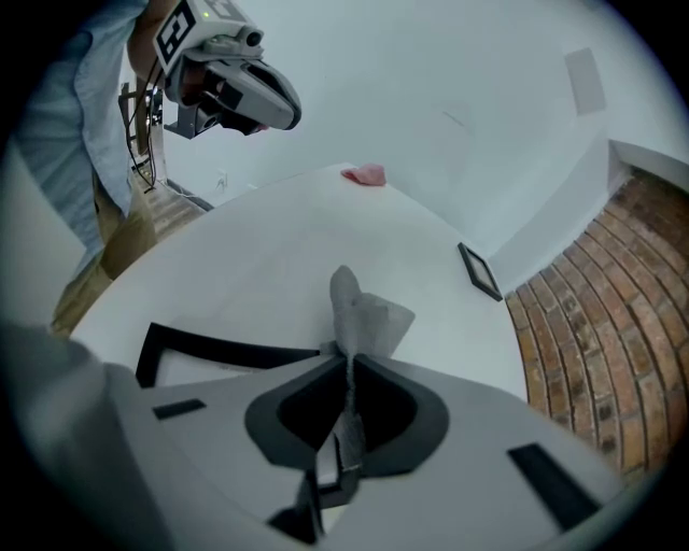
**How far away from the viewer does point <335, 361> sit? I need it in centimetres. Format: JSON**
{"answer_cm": 10}

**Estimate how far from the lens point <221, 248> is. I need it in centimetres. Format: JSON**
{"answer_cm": 14}

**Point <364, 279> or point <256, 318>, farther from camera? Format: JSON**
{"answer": "point <364, 279>"}

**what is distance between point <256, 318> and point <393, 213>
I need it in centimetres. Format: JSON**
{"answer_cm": 33}

